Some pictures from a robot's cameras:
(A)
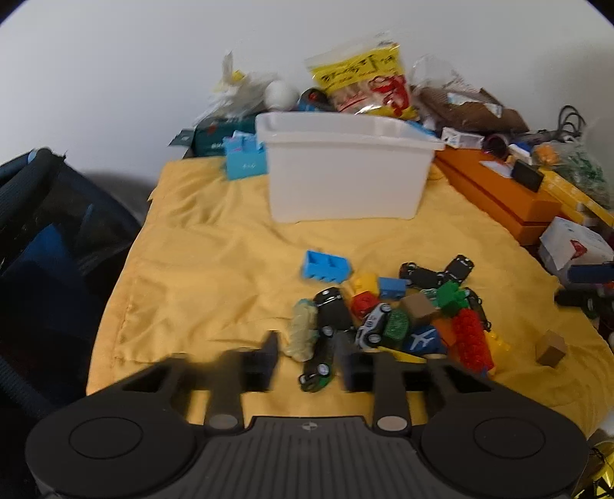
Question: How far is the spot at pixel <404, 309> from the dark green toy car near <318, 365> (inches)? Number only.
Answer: 4.2

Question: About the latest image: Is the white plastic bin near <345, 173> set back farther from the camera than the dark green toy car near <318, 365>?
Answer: yes

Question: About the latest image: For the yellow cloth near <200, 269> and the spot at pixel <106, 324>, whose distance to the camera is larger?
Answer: yellow cloth near <200, 269>

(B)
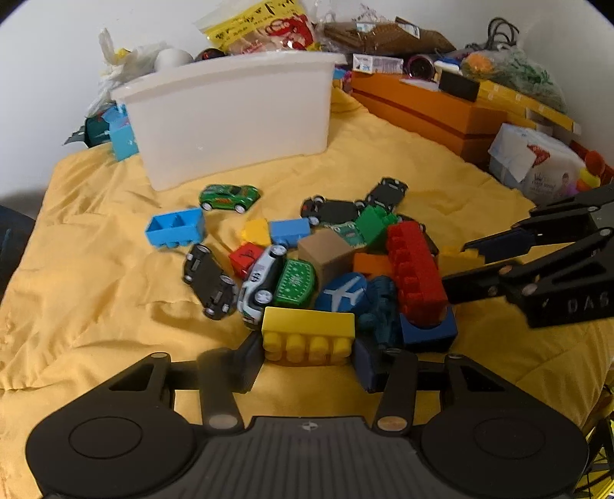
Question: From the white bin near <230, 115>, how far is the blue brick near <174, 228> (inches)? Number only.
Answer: 6.2

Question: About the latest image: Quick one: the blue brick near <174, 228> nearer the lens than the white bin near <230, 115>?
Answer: yes

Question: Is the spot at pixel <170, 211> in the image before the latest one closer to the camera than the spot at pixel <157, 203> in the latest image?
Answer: no

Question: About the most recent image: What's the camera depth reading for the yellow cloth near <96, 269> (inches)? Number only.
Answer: 8.2

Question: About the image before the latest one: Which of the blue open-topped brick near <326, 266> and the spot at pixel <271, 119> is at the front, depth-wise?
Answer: blue open-topped brick near <326, 266>

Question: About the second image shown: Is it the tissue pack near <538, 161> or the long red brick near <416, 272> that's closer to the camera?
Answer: long red brick

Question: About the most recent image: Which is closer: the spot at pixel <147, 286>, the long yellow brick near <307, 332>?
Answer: long yellow brick near <307, 332>

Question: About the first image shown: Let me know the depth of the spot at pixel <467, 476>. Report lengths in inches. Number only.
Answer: 1.5

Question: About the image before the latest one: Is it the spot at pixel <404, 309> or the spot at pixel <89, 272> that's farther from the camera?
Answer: spot at pixel <89, 272>

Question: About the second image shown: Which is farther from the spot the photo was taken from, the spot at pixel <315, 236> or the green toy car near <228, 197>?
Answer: green toy car near <228, 197>

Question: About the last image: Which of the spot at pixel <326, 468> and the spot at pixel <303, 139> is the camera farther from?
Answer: spot at pixel <303, 139>

